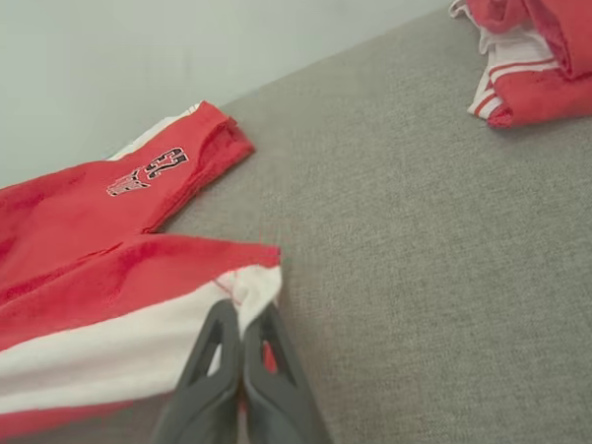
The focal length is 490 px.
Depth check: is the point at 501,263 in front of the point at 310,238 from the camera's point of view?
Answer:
Yes
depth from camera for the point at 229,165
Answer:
315 millimeters
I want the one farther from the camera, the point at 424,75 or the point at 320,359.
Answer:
The point at 424,75
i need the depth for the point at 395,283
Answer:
198 millimeters
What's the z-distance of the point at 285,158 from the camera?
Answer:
299 millimeters
